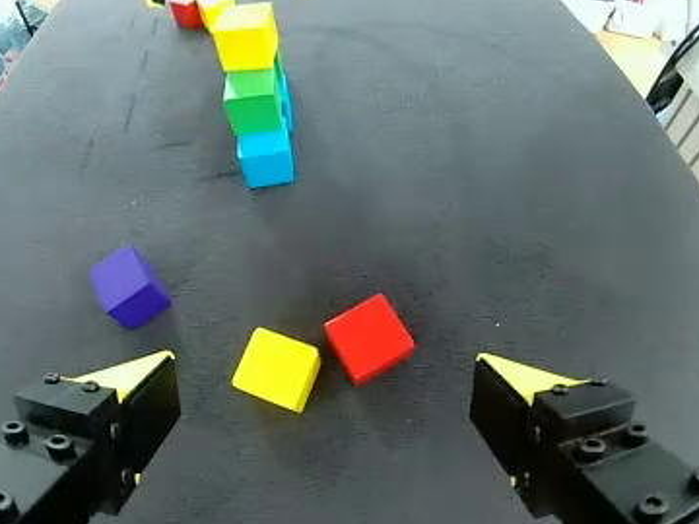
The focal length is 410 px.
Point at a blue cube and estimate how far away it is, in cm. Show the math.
Location: (263, 154)
Opposite edges: (261, 134), (270, 186)
Size in the image = √((270 − 261)² + (186 − 134)²) = 53 px
Real size ≈ 3.3 cm
Depth = focal length × real size ÷ size in the image = 410 × 3.3 ÷ 53 = 25.5 cm
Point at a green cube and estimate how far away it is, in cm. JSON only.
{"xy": [251, 94], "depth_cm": 22.0}
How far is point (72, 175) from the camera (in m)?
0.28
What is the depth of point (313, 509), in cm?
15.8
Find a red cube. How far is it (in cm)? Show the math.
Location: (367, 336)
Opposite edges: (337, 356), (400, 321)
Size in the image = √((400 − 337)² + (356 − 321)²) = 72 px
Real size ≈ 3.2 cm
Depth = focal length × real size ÷ size in the image = 410 × 3.2 ÷ 72 = 18.2 cm
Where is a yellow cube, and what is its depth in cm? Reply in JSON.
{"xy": [276, 371], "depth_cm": 17.1}
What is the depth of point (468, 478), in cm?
16.0
